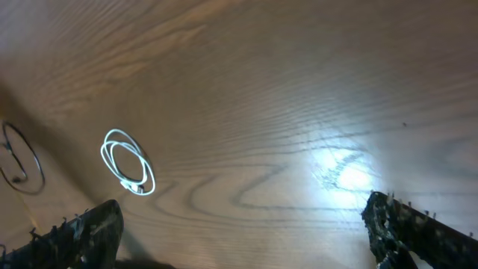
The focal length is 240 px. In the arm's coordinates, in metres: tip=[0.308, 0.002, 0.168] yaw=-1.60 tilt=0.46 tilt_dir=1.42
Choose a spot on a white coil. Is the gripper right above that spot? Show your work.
White coil: at (131, 184)
Where the gripper would land: (317, 109)
Error right in the picture ≈ -0.317 m
Error up in the picture ≈ -0.190 m
Picture right, in the arm's axes = (cos(yaw), sin(yaw)) = (cos(-1.60), sin(-1.60)) = (-0.029, -1.000)
Picture up, in the arm's axes = (-sin(yaw), cos(yaw)) = (1.000, -0.029)
Move = error right × picture right + error up × picture up = -0.317 × (-0.029, -1.000) + (-0.190) × (1.000, -0.029) = (-0.181, 0.323) m
Target = tip + move = (0.308, 0.002) + (-0.181, 0.323) = (0.127, 0.325) m
Distance to move = √((-0.181)² + 0.323²) = 0.370 m
Lined up (within 0.02 m)? 0.370 ≥ 0.02, so no
